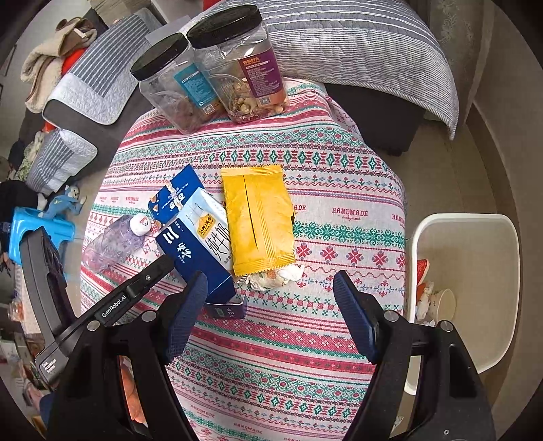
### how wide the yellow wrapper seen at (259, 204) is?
68 mm

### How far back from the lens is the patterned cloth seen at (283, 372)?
194 mm

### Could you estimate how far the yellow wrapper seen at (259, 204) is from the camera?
221 mm

